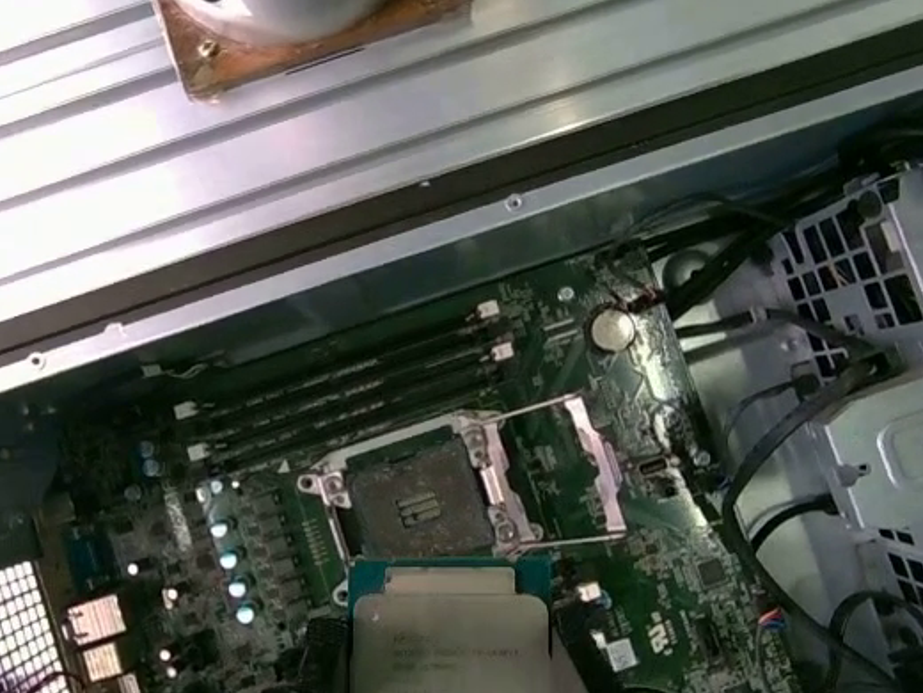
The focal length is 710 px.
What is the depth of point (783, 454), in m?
0.35
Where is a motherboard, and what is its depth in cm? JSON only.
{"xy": [359, 450], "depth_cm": 33.6}
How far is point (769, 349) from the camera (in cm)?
35.1
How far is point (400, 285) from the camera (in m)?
0.29
